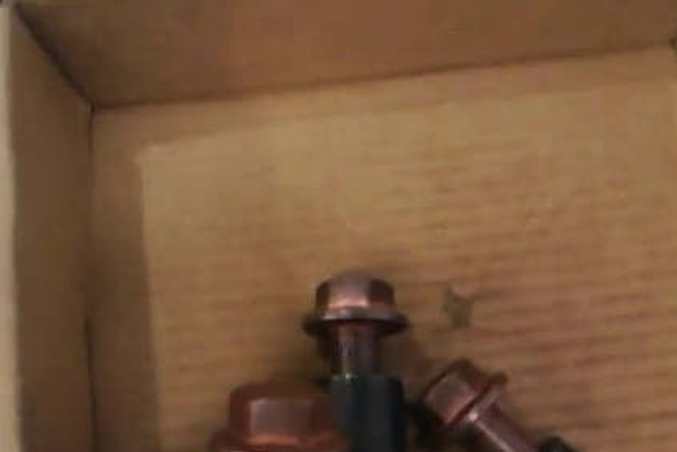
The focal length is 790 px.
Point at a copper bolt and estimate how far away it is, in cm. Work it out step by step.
Location: (356, 314)
Endpoints: (328, 359), (378, 279)
Size in pixels = √((378 - 328)² + (359 - 279)²) = 94 px
Actual size ≈ 1.9 cm
Distance from the camera = focal length · actual size / size in pixels = 790 · 1.9 / 94 = 16.0 cm
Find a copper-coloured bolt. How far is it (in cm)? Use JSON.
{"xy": [280, 423], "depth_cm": 10.8}
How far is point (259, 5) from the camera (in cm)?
15.6
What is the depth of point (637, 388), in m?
0.162
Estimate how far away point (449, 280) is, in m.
0.169
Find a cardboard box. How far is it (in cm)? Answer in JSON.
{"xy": [545, 137], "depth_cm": 17.8}
